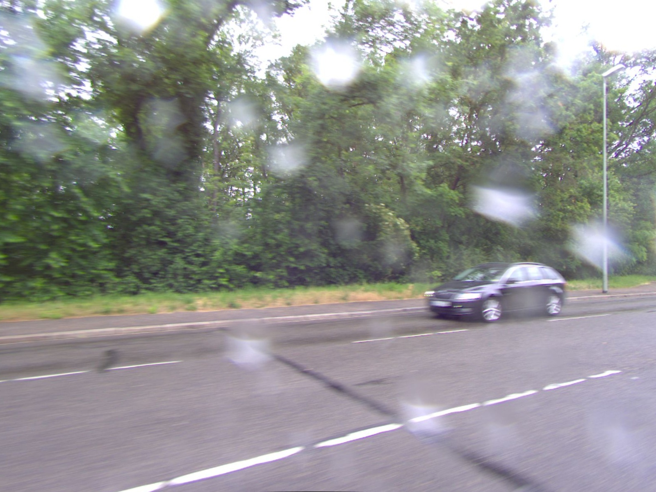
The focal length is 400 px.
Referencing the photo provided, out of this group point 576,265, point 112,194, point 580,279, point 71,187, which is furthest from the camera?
point 576,265

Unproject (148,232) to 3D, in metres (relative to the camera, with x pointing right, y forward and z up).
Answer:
(-5.91, 13.07, 0.42)

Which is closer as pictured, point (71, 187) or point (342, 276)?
point (71, 187)

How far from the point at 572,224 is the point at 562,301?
51.4 feet

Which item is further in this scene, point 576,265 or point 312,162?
point 576,265

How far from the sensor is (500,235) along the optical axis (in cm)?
2346

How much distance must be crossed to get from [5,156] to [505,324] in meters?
12.6

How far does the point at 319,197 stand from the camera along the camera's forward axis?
49.8 ft

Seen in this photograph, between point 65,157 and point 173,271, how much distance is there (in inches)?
177

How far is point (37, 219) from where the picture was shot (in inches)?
479

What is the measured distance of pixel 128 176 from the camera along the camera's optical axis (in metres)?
12.4

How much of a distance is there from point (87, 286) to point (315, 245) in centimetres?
792

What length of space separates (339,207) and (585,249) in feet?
59.2

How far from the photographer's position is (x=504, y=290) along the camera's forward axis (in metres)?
10.5

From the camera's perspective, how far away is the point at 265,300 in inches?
436

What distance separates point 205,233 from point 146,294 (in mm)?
4023

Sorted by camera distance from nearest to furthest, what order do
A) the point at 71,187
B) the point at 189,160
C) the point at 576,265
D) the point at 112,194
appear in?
the point at 71,187, the point at 112,194, the point at 189,160, the point at 576,265

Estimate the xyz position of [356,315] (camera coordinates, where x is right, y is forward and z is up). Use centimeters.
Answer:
(118, 1699, -280)

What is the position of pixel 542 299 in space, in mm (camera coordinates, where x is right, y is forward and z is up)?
(5974, 11463, -1436)

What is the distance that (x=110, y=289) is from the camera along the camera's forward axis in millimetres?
10402

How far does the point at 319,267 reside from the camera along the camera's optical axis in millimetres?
16086

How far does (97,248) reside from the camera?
476 inches

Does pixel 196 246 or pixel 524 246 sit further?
pixel 524 246
